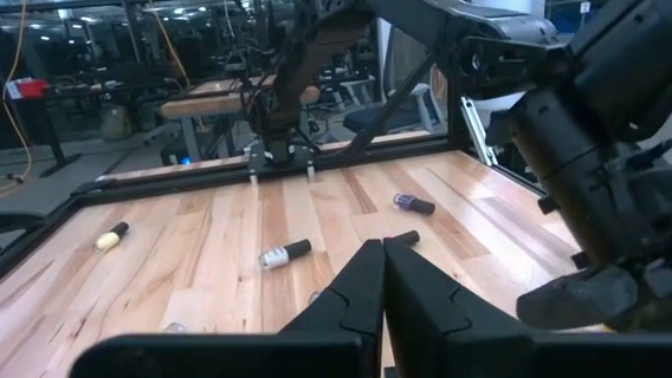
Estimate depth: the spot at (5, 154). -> ~353.4 centimeters.
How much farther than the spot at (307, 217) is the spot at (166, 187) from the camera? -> ~15.3 centimeters.
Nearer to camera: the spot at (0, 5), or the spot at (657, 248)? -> The spot at (657, 248).
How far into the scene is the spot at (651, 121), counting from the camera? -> ~20.0 centimeters.
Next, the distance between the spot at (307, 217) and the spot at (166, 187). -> ~31.7 centimeters.
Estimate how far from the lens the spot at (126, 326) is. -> ~38.7 centimeters.
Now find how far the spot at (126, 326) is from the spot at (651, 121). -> ~45.8 centimeters.
